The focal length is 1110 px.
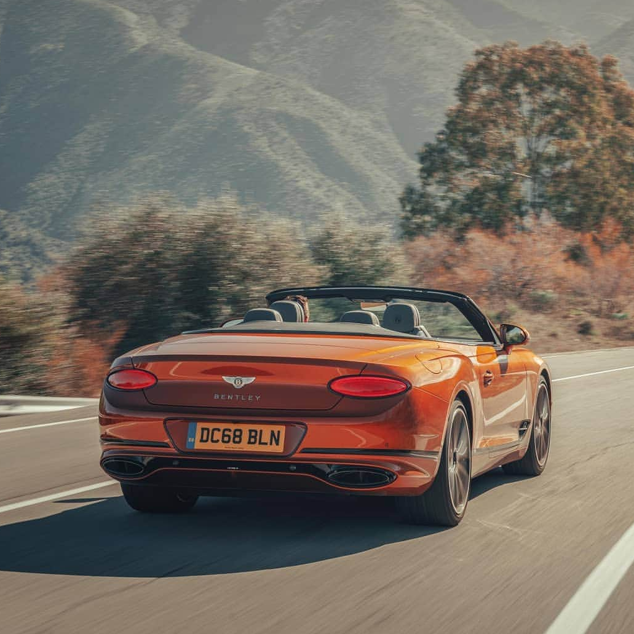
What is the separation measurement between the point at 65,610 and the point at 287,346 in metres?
1.99

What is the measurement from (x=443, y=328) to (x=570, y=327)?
18676 mm

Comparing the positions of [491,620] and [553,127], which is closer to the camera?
[491,620]

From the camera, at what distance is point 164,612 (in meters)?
4.41

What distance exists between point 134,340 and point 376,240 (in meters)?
7.37

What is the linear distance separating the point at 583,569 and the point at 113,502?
9.97ft

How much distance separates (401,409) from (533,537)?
1074 mm

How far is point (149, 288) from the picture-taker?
61.0ft

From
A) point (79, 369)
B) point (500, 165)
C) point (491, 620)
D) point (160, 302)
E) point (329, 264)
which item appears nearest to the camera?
point (491, 620)

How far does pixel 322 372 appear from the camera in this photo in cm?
562

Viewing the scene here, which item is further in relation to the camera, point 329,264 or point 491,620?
point 329,264

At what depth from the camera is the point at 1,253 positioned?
67.1 m

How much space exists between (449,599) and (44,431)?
685 cm

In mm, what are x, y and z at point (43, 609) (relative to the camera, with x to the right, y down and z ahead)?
(-1099, 1173, 4451)

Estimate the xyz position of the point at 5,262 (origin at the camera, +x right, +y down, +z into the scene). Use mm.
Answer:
(-4495, -780, 15985)

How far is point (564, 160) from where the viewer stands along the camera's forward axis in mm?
43045

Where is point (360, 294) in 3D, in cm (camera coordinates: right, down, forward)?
(28, -15, 721)

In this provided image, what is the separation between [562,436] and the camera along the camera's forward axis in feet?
34.3

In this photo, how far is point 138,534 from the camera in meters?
5.91

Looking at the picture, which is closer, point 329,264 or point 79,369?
point 79,369

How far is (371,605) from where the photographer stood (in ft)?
15.0

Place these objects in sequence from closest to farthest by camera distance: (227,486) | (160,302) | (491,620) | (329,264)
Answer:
(491,620)
(227,486)
(160,302)
(329,264)

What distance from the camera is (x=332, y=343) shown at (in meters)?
6.02
